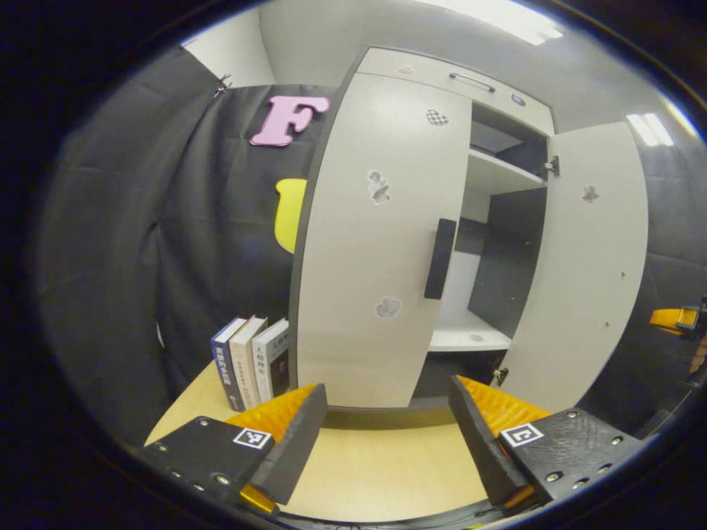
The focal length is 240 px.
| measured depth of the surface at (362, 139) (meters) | 0.39 |
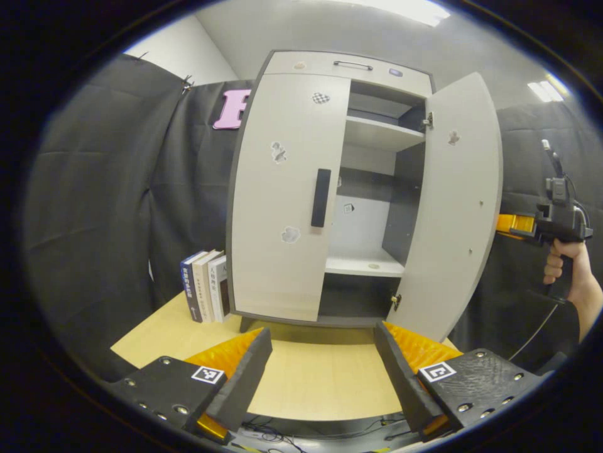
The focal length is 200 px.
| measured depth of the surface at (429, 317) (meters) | 0.37 |
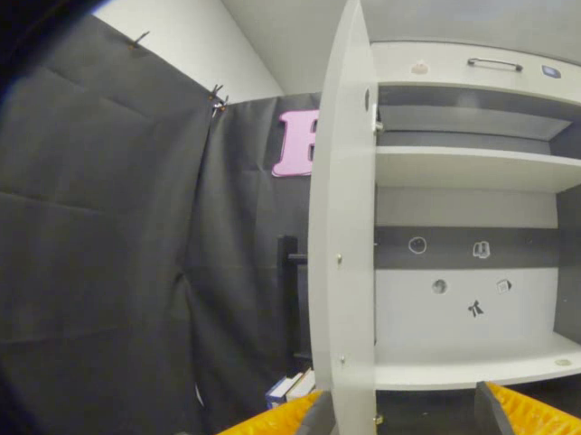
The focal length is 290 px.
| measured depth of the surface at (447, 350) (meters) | 0.60 |
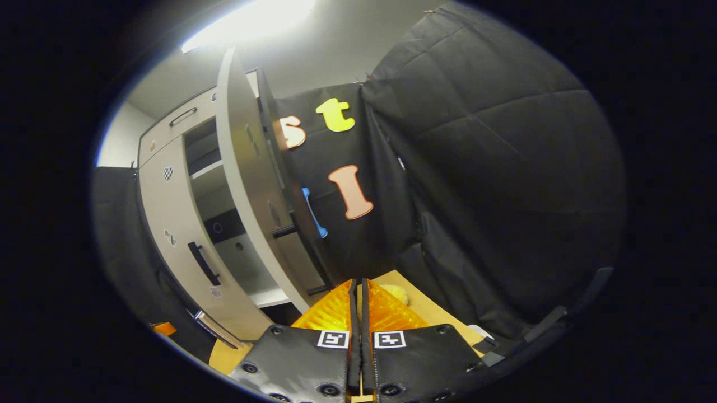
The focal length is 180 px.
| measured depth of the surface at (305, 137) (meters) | 0.89 |
